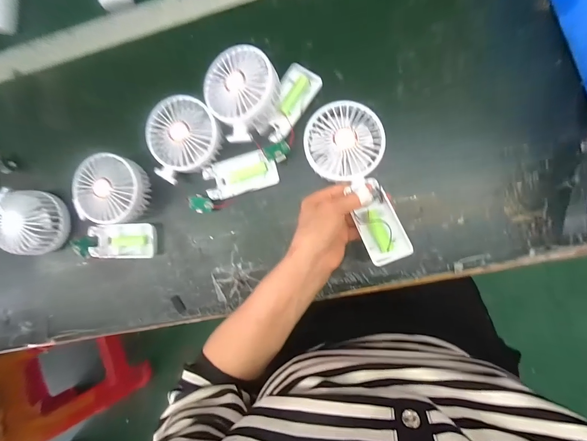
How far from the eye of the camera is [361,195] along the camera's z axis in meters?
0.299

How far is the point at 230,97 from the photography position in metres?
0.323

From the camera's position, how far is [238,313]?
0.321m

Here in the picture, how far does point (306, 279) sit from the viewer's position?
0.934 ft

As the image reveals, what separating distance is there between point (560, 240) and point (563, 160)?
0.090 m

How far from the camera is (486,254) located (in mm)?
331

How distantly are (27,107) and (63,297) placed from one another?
0.283m

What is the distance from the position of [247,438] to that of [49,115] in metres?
0.514

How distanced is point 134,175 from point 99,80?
0.718 feet

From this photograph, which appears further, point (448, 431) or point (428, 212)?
point (428, 212)

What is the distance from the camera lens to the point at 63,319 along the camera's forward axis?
16.24 inches

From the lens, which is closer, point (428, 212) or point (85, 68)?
point (428, 212)

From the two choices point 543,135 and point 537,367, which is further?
point 537,367

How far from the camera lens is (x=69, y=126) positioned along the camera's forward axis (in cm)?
44.7

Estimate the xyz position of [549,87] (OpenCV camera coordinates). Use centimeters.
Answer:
(28.7, -14.9, 31.8)

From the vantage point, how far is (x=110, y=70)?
1.479 ft

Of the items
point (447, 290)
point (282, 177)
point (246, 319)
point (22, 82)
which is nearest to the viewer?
point (246, 319)

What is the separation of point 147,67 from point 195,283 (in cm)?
36.8

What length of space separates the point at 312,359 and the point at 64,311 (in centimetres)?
38.0

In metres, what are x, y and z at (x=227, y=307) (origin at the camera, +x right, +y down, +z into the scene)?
(-0.087, 0.115, 0.373)

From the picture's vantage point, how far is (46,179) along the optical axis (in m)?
0.419

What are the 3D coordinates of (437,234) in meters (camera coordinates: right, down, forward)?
(0.173, 0.016, 0.339)

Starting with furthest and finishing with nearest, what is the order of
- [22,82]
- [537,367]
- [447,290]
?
[537,367] → [447,290] → [22,82]
